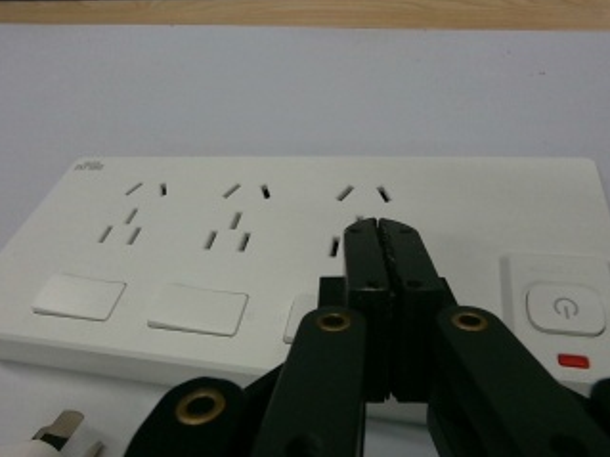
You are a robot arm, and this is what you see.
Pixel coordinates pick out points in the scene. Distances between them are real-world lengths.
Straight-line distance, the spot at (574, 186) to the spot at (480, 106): 8.4 centimeters.
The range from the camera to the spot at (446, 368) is 6.5 centimeters.
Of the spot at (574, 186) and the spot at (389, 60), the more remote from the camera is the spot at (389, 60).
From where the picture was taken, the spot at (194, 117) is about 24.3 centimeters away.
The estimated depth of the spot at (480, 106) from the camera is 19.6 centimeters.
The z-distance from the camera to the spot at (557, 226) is 11.8 centimeters.
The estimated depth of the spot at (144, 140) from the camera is 23.8 centimeters.
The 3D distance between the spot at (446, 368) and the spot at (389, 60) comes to 21.3 centimeters.
